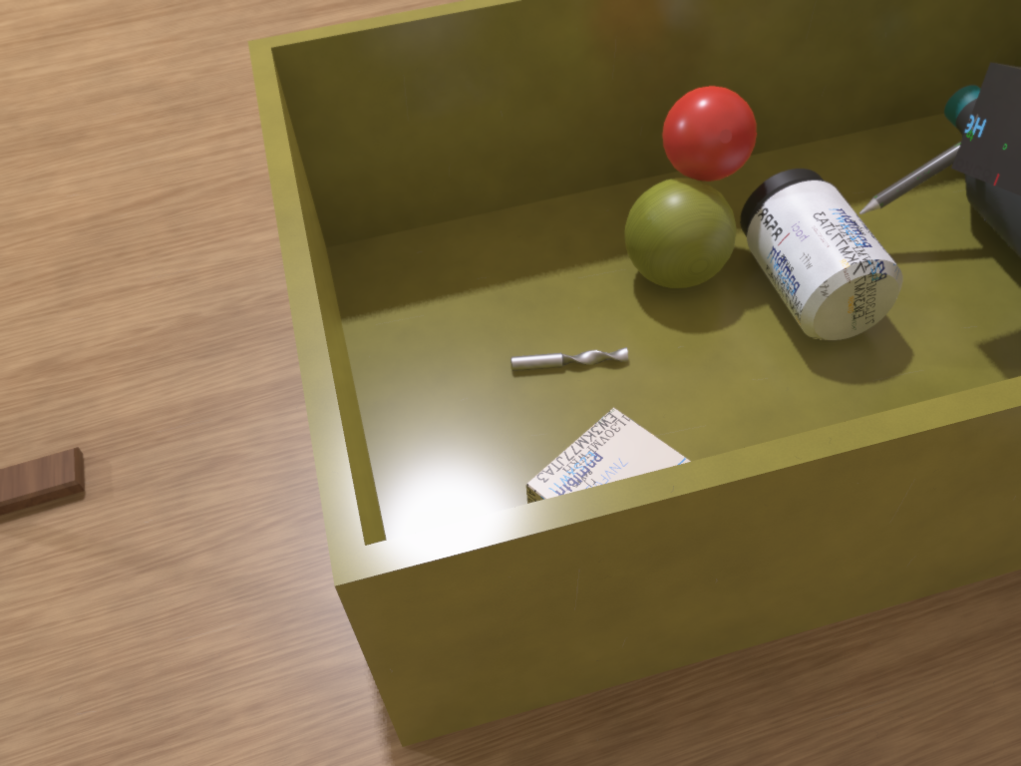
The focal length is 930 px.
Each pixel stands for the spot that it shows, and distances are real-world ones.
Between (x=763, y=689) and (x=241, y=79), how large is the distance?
2.335 feet

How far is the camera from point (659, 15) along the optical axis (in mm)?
642

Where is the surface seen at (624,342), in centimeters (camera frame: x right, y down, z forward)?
(7.8, -2.7, 63.4)

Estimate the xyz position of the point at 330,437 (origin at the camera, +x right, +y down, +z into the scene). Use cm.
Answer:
(-7.4, 2.2, 38.5)

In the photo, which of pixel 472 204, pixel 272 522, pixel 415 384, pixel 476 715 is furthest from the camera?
pixel 472 204

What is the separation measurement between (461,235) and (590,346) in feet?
0.495

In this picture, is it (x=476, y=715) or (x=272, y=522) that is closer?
(x=476, y=715)

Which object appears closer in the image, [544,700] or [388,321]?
[544,700]

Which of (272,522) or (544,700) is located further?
(272,522)

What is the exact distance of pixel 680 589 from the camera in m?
0.419

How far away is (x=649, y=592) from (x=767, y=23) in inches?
17.77

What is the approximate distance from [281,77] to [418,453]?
25.9 cm

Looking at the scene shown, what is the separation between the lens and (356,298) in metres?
0.677

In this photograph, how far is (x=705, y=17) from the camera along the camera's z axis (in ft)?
2.141

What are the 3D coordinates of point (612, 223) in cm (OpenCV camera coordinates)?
(7.8, -12.2, 71.3)

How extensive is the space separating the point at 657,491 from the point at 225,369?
0.384 meters

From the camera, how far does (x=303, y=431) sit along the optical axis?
1.983 feet

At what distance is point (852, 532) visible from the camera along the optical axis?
1.384 ft

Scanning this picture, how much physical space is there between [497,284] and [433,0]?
0.431 meters

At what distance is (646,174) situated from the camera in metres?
0.744

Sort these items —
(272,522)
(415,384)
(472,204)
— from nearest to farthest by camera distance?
(272,522) → (415,384) → (472,204)

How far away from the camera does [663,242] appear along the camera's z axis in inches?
24.17

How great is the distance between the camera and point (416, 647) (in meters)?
0.394
